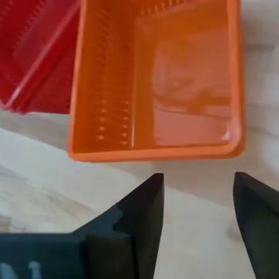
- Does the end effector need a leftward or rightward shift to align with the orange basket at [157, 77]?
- left
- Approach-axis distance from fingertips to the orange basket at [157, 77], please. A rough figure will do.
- 148 millimeters
